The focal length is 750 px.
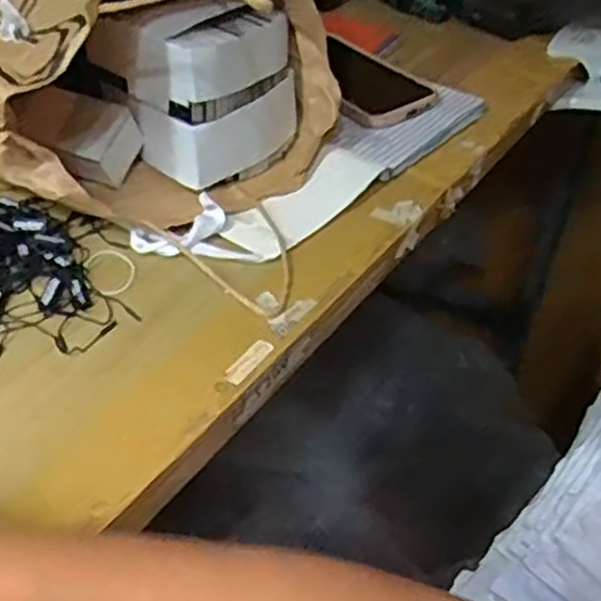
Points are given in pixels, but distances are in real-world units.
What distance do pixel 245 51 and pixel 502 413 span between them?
0.664 metres

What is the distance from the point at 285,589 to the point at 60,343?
23.2 centimetres

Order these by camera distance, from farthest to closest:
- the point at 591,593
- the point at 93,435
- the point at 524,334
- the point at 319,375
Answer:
the point at 524,334 > the point at 319,375 > the point at 591,593 > the point at 93,435

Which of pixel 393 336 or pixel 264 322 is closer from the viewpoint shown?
pixel 264 322

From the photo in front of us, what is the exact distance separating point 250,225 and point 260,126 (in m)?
0.084

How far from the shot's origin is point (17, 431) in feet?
1.293

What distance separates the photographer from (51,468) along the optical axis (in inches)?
14.92

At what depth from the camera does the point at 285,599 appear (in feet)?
0.911

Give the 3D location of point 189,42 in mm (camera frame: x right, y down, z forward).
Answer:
(-71, -163, 495)

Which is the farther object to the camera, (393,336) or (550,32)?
(393,336)

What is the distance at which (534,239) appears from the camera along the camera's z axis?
44.20 inches

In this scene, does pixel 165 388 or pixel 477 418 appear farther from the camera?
pixel 477 418

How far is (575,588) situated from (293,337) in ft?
0.898

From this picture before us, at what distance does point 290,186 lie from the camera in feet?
1.890

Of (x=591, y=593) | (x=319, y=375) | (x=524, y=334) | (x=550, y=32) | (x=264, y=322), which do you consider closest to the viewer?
(x=264, y=322)

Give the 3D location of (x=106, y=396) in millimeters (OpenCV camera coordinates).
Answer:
(-108, 54, 416)

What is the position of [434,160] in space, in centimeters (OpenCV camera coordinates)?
(10.4, -10.8, 59.4)

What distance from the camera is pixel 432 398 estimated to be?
3.220ft

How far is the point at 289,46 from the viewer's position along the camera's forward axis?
1.867ft

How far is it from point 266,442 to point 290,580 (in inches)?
26.13

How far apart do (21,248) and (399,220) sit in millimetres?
260

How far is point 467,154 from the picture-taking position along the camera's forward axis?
60.8 cm

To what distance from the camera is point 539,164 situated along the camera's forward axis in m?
1.003
